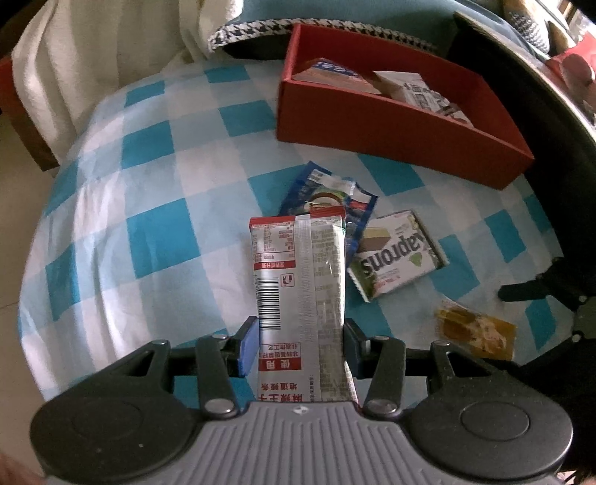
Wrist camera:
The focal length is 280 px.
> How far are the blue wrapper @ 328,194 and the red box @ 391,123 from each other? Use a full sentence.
The direct distance between the blue wrapper @ 328,194 and the red box @ 391,123 works out to 9.5 centimetres.
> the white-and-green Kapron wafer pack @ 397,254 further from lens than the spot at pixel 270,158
No.
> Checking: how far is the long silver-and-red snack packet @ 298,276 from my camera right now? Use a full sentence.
The long silver-and-red snack packet @ 298,276 sits 15.5 centimetres from the camera.
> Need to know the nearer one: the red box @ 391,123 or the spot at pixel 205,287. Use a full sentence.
Of the red box @ 391,123 and the spot at pixel 205,287, nearest the camera position is the spot at pixel 205,287.
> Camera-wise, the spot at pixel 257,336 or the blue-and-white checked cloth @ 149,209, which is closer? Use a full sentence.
In the comparison between the spot at pixel 257,336 and the blue-and-white checked cloth @ 149,209, the closer to the camera is the spot at pixel 257,336.
